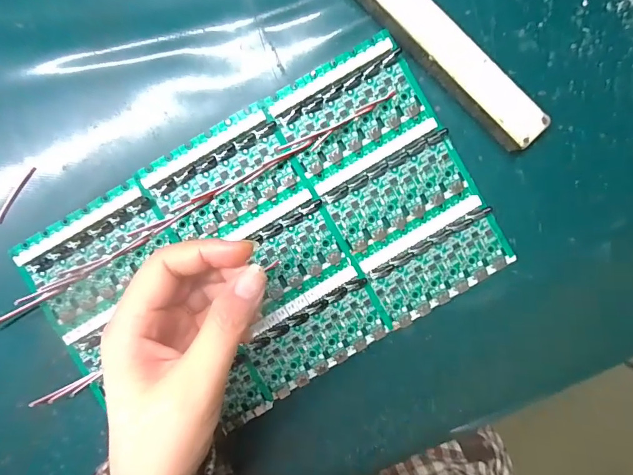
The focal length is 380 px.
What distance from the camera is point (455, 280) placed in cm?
28.9

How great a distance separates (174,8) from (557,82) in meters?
0.281

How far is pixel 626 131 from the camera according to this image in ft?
0.979

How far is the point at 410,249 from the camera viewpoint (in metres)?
0.280

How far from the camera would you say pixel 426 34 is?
0.257 m

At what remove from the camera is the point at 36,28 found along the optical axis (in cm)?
24.0

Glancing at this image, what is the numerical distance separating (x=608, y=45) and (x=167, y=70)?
1.050ft

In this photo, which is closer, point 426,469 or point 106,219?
point 106,219

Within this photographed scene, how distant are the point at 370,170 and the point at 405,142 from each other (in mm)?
32

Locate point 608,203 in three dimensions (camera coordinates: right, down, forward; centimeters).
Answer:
(21.2, -2.6, 29.9)

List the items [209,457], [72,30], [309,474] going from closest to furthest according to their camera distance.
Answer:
[209,457] < [72,30] < [309,474]

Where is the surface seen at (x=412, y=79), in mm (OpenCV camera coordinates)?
(67, -113, 275)

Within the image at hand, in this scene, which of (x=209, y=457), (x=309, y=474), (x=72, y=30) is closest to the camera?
(x=209, y=457)

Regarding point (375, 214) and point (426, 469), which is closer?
point (375, 214)

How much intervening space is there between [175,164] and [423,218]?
0.588ft

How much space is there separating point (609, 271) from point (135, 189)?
0.346 meters

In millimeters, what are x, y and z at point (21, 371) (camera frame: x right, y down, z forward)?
(-212, 96, 262)

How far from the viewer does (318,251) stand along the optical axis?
0.907 ft

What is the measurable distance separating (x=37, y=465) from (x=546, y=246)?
1.296ft

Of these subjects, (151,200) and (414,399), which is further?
(414,399)

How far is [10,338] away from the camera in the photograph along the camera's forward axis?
26.3 cm

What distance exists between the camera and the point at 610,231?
0.984ft

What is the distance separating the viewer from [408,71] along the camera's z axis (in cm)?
27.3
